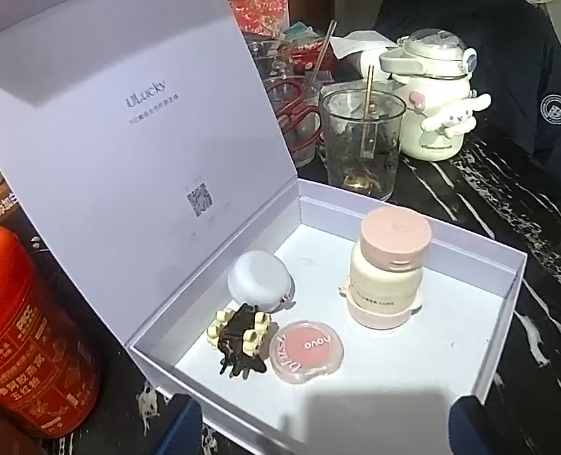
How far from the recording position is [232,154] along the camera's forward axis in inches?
12.89

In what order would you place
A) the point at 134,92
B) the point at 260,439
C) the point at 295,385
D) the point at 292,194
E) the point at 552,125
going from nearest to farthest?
the point at 260,439 < the point at 134,92 < the point at 295,385 < the point at 292,194 < the point at 552,125

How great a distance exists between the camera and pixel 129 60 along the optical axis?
0.25 m

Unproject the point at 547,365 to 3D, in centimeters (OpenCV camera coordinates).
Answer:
(21.6, 10.7, 26.6)

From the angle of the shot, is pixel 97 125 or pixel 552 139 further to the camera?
pixel 552 139

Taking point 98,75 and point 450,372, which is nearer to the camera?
point 98,75

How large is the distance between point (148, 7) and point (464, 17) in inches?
22.72

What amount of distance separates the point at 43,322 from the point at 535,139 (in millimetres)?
701

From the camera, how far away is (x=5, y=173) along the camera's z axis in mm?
197

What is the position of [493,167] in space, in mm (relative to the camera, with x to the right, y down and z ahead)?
(278, -89, 488)

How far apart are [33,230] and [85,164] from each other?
83 millimetres

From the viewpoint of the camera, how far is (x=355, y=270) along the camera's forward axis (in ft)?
0.95

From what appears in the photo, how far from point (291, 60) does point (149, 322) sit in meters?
0.45

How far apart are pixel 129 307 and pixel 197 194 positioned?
97 mm

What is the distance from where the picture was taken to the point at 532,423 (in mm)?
232

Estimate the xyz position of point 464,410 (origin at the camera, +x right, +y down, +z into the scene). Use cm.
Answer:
(4.8, 4.7, 9.1)

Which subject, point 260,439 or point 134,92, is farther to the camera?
point 134,92

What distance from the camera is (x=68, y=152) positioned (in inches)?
8.93

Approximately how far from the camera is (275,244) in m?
0.39

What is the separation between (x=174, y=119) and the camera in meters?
0.28

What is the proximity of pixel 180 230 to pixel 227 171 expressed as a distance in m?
0.06

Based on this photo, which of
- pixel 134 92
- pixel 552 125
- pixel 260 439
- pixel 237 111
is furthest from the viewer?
pixel 552 125

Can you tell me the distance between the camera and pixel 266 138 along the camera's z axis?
35.7 centimetres
